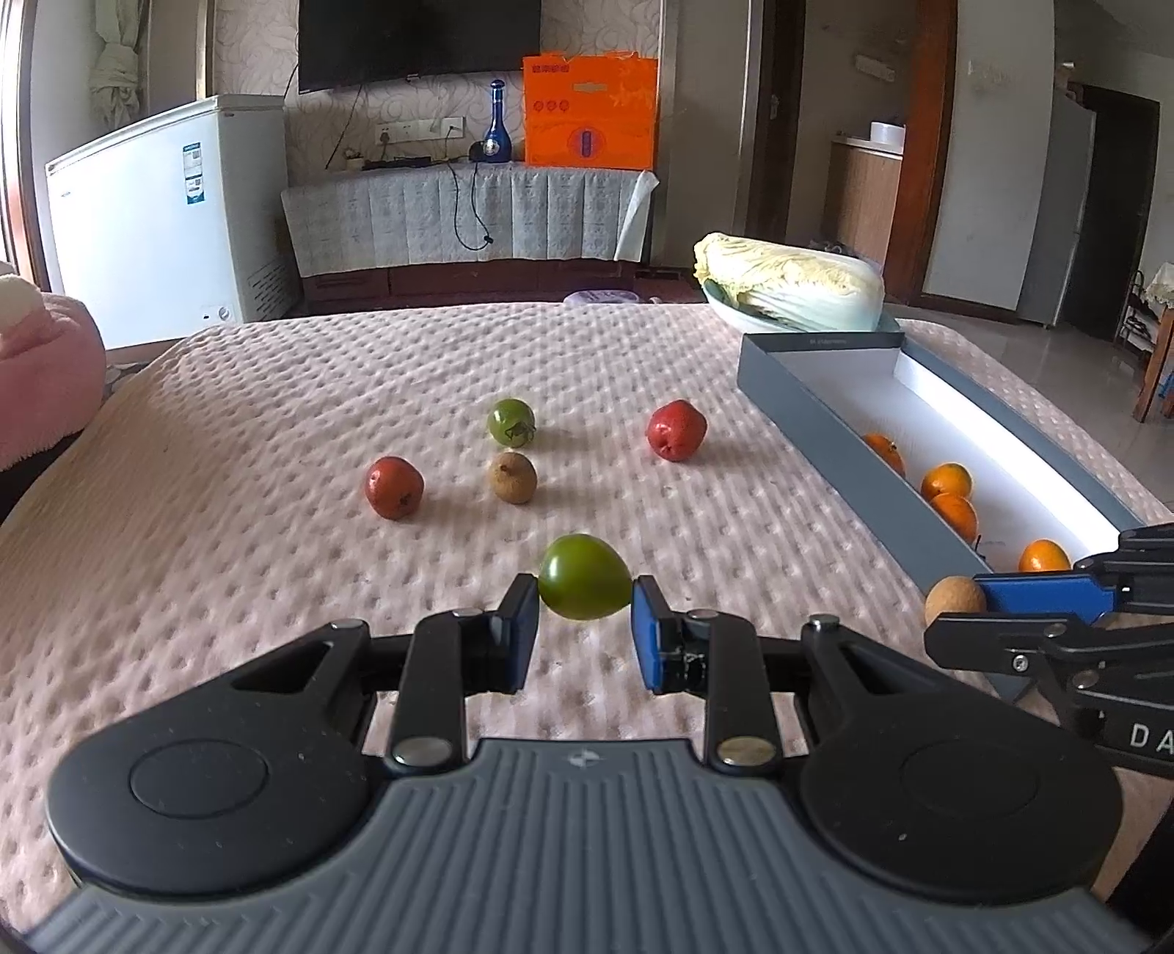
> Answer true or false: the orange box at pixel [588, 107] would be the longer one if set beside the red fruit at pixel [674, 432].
true
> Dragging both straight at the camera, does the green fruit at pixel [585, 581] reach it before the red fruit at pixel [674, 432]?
yes
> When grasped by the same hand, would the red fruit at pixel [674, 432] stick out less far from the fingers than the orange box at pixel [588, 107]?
yes
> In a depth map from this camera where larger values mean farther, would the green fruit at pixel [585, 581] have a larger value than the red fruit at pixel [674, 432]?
no
